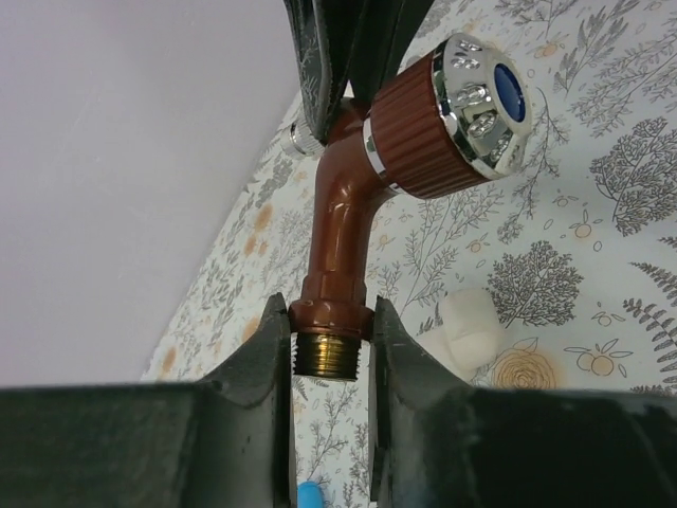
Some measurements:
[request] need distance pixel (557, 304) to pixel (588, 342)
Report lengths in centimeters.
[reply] 2.8 cm
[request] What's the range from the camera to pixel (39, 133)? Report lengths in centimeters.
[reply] 51.0 cm
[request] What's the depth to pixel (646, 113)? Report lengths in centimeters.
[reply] 25.0 cm
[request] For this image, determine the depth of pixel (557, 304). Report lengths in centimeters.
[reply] 24.5 cm
